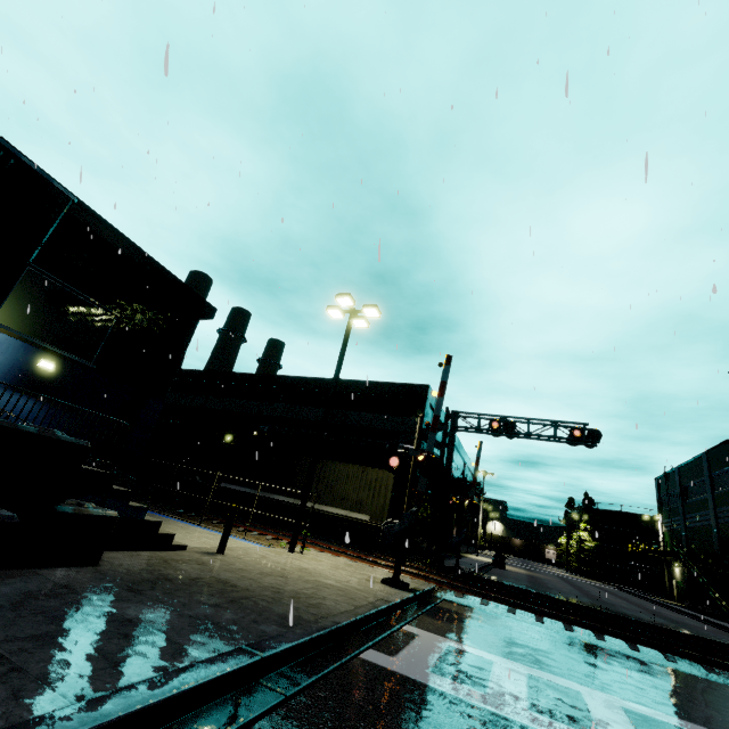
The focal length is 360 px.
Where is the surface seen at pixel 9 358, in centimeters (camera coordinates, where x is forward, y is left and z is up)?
(1342, 1307, 23)

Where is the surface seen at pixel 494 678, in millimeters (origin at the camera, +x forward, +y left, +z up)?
(5918, -2118, -5095)

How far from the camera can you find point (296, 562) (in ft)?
35.8

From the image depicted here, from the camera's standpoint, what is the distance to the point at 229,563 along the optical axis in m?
8.61

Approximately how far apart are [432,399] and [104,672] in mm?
24430

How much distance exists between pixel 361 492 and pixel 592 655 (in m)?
12.0

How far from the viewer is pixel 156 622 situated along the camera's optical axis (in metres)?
4.38

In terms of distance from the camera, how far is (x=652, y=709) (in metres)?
6.17

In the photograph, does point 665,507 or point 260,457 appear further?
point 665,507

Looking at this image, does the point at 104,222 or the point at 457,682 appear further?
the point at 104,222

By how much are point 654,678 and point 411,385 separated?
1894 cm

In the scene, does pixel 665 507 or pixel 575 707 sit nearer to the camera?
pixel 575 707

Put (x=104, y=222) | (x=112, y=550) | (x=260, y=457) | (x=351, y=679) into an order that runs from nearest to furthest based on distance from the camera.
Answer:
(x=351, y=679)
(x=112, y=550)
(x=104, y=222)
(x=260, y=457)

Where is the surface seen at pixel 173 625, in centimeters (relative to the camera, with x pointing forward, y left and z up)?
(440, 230, -315)

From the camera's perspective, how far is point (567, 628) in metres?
10.8

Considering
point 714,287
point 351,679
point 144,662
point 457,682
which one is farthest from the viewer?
point 457,682

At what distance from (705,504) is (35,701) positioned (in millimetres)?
52430

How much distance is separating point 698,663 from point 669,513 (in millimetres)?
48513

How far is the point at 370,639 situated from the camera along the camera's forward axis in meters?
6.18

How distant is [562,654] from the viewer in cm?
841

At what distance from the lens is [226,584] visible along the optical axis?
670 centimetres

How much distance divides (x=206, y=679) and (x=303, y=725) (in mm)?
1053

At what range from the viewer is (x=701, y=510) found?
126 feet
